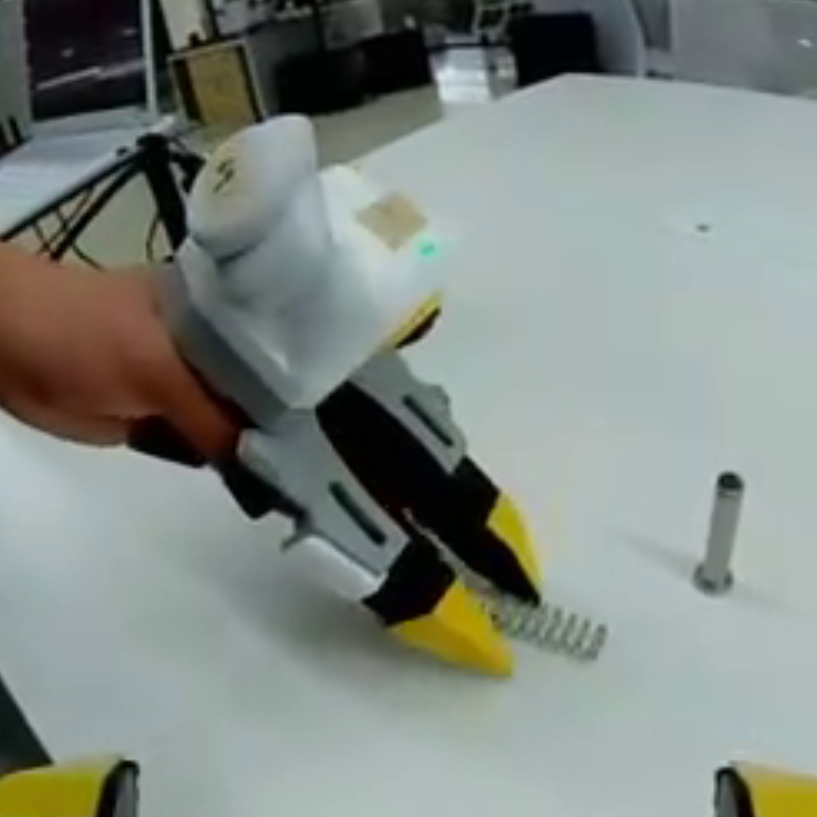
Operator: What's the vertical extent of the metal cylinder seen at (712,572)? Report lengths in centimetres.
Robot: 5.6 cm.
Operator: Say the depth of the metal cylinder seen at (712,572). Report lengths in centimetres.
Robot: 27.0 cm.
